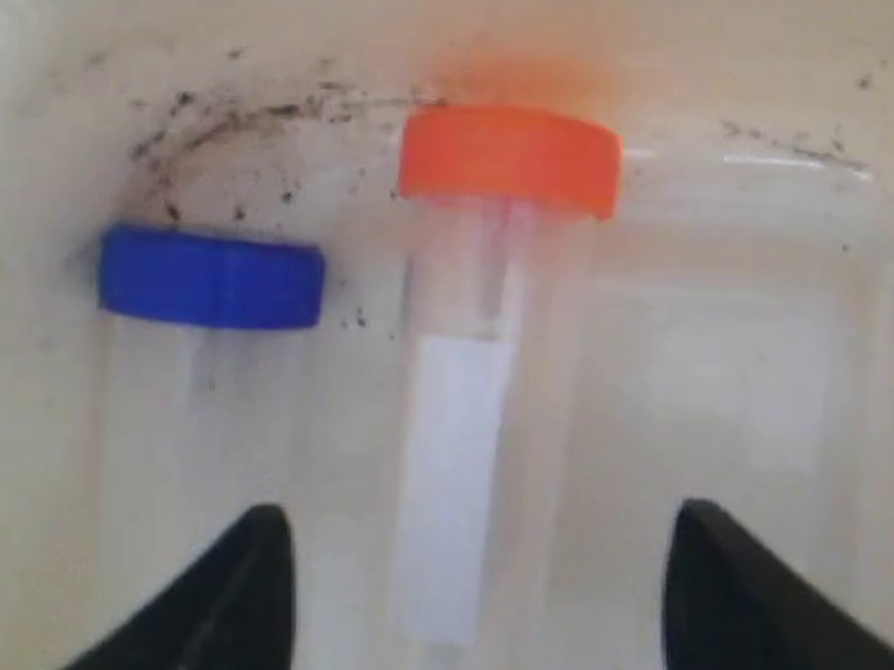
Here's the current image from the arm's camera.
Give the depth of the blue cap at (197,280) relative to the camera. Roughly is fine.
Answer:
15 cm
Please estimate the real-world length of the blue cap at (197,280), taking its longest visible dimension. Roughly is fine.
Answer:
4 cm
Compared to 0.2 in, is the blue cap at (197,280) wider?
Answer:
Yes
